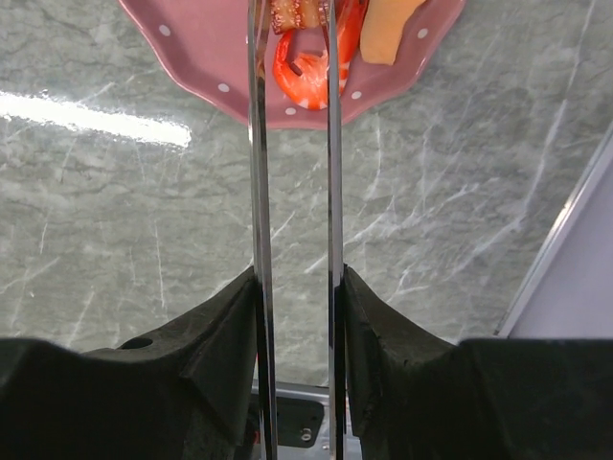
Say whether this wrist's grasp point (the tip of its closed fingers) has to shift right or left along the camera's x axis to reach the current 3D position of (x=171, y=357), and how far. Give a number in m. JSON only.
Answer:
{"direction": "left", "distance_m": 0.018}

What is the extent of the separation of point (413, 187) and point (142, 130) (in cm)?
20.0

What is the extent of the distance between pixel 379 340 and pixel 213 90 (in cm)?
20.3

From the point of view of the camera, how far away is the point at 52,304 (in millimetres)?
330

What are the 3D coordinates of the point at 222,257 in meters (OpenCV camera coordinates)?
(-0.075, 0.024, 0.311)

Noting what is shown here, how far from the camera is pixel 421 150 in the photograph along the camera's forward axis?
272 millimetres

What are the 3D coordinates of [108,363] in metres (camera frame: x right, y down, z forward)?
(-0.023, 0.015, 0.043)

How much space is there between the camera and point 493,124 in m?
0.26

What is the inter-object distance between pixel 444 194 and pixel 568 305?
0.525 feet

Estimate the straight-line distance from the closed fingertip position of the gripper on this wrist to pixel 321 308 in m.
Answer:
0.20

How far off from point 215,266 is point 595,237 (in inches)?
12.41

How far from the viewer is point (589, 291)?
1.025 feet

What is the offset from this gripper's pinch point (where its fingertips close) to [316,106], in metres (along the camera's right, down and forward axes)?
(0.007, -0.095, 0.090)

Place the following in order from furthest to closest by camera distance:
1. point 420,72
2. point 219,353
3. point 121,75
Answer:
point 121,75 > point 420,72 > point 219,353

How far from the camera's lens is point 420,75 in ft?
0.81

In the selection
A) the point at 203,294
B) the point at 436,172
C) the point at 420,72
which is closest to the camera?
the point at 420,72

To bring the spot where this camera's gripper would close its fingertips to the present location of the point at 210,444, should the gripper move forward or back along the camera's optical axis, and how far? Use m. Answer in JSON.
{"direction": "back", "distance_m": 0.070}

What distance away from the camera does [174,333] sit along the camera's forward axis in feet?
0.27

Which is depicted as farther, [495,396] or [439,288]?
[439,288]

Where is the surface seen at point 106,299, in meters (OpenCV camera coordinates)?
(-0.182, 0.063, 0.329)

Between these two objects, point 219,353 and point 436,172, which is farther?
point 436,172

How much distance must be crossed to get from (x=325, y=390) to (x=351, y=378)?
0.32 m

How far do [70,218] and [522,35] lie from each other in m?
0.35

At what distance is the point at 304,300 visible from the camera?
0.33 m

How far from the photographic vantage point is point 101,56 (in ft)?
0.78

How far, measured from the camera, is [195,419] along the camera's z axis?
6.9 centimetres

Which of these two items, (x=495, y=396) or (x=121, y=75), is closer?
(x=495, y=396)
